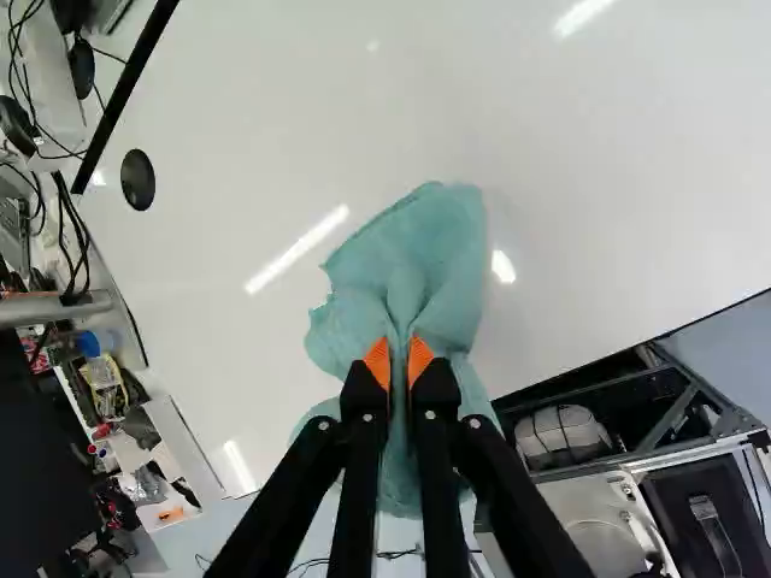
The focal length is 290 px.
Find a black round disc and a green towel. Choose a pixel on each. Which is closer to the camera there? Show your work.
Black round disc: pixel (137, 175), depth ≈ 41.7 cm
Green towel: pixel (407, 276), depth ≈ 19.7 cm
Compare the depths: 19.7 < 41.7
Closer: green towel
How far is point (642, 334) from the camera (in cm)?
22.1
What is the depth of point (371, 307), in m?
0.19
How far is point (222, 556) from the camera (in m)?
0.08
